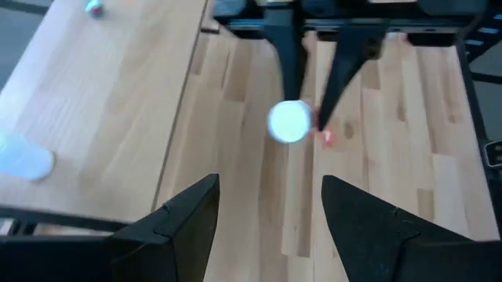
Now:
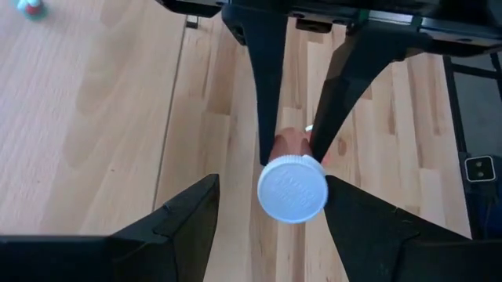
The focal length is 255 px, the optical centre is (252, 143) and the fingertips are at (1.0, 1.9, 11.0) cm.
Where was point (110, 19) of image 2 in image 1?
[147, 15]
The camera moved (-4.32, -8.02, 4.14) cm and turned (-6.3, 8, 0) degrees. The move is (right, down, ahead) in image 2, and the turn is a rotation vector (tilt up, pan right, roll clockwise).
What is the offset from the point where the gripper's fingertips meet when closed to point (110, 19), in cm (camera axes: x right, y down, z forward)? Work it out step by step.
Same point in image 1: (147, 15)
Lens distortion: small
Without the rotation = (147, 15) rotated by (6.3, -8, 0) degrees = (93, -34)
Disparity in y = -34 - 19 = -53 px
Pixels from centre = -34 - 143 = -177 px
Depth = (focal length · move down - pixels from centre · move ahead) / disparity = (255 · (-8.02) - (-177) · 4.14) / (-53) = (-2045.1 - (-732.78)) / (-53) = -1312.32 / (-53) = 24.8 cm
Right of the camera ≈ -14.0 cm
Down from the camera ≈ -12.3 cm
From the fingertips = (right, down, depth) - fingertips = (-14.0, -12.3, 24.8) - (1.0, 1.9, 11.0) = (-15.0, -14.2, 13.8) cm
Between the fingers? no
